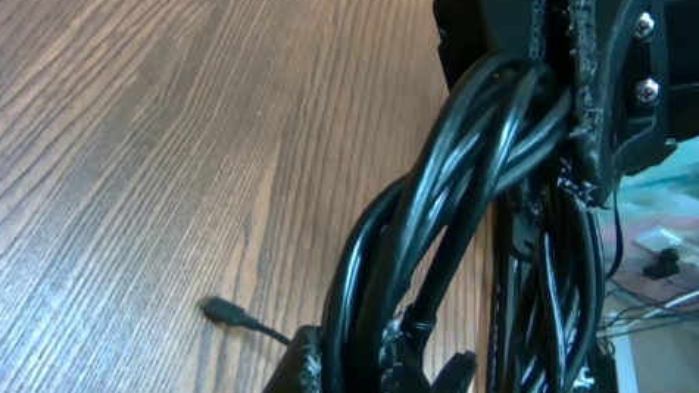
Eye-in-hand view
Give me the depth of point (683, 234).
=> 1.382 m
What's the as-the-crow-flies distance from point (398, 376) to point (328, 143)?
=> 0.320 m
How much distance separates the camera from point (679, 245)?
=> 1.418 m
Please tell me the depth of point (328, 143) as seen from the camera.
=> 0.383 m
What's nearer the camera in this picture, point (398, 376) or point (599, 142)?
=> Point (398, 376)
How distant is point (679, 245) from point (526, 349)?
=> 1.605 m
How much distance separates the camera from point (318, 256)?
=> 0.336 m
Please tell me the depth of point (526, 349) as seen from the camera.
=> 0.129 m
